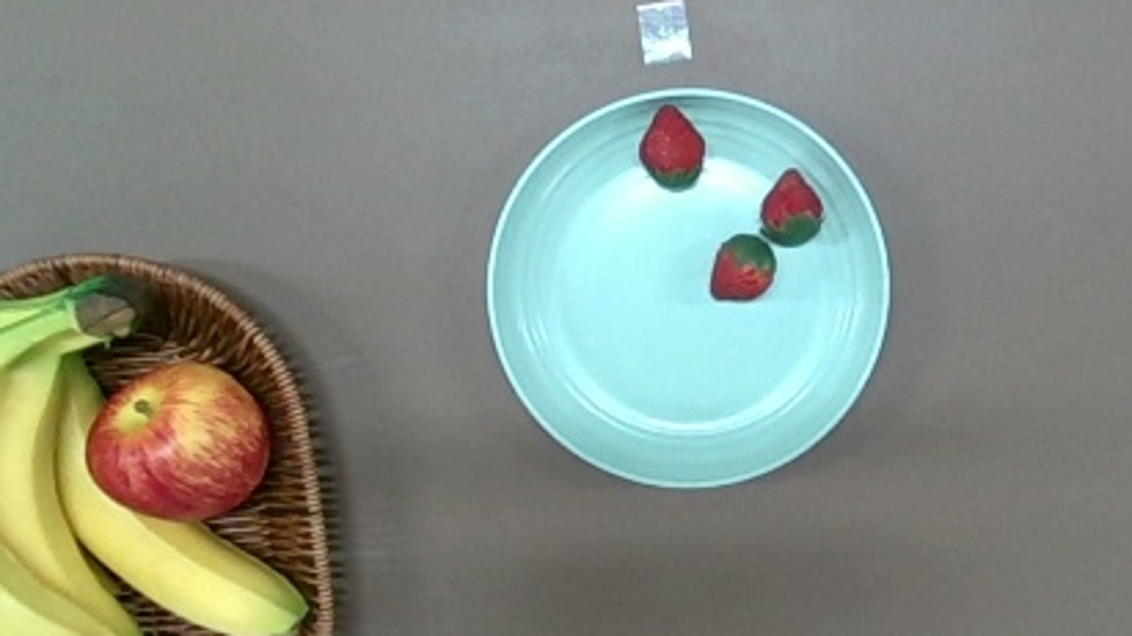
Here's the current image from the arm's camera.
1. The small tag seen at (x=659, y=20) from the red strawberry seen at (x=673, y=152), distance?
~7.4cm
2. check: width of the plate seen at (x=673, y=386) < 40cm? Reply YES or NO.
YES
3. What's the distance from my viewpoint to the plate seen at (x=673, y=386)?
~54.9cm
